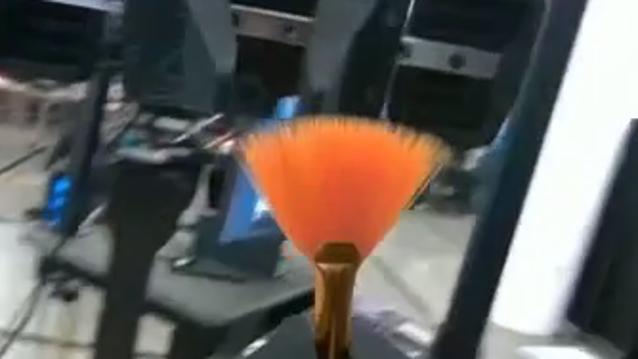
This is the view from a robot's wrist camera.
The distance from the camera to point column 625, row 98 minus the distance to point column 495, row 205 comes out to 9.5 feet.
The scene depth at the fan brush @ column 340, row 193 is 0.3 feet.
The camera is separated from point column 575, row 232 by 11.6 feet.
Relative to the camera, point column 159, row 193 is deeper than point column 153, row 37 by 1.2 feet.
